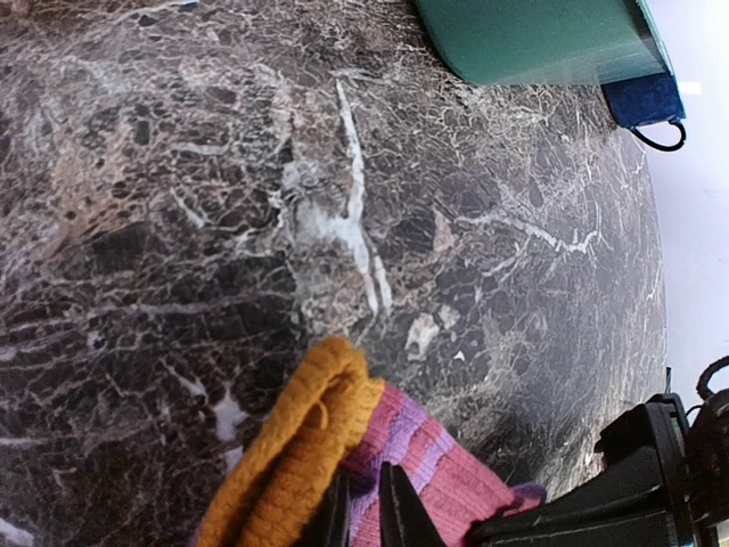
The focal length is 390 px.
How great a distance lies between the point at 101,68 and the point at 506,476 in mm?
210

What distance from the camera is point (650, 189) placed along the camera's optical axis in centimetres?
47.0

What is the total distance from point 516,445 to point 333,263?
0.429 ft

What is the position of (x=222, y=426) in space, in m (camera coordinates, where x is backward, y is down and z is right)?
(-0.082, 0.035, -0.031)

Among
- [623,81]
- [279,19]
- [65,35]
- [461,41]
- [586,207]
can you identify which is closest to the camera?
[65,35]

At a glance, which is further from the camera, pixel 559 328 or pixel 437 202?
pixel 559 328

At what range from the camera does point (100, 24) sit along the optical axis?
0.216ft

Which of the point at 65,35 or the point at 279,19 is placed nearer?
the point at 65,35

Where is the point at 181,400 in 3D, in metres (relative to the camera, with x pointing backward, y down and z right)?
(-0.077, 0.028, -0.038)

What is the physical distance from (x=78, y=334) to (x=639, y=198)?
1.764 ft

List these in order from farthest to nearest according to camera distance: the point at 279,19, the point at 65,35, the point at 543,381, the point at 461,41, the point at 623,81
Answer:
the point at 623,81 > the point at 543,381 > the point at 461,41 > the point at 279,19 > the point at 65,35

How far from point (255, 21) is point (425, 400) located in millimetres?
128

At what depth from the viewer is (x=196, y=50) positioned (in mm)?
82

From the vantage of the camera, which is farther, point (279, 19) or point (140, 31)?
point (279, 19)

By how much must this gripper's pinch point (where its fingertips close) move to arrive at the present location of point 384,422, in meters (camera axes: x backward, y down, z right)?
(-0.010, -0.012, 0.006)

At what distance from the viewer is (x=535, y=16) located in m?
0.101

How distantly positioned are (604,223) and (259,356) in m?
0.289

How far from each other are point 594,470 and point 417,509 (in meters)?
0.278

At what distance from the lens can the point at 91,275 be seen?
67 mm

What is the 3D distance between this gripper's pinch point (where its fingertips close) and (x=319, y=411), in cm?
2.3

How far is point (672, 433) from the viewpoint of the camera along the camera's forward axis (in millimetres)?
121

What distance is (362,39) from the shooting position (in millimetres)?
117

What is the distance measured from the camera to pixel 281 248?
95 millimetres

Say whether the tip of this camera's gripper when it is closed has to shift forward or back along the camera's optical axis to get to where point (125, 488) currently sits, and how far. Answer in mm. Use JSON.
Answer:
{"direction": "back", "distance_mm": 24}

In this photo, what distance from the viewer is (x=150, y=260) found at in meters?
0.075

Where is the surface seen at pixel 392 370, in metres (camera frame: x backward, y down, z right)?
(-0.115, 0.029, 0.011)

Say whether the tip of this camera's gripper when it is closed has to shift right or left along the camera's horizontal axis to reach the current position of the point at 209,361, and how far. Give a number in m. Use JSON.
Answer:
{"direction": "left", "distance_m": 0.035}
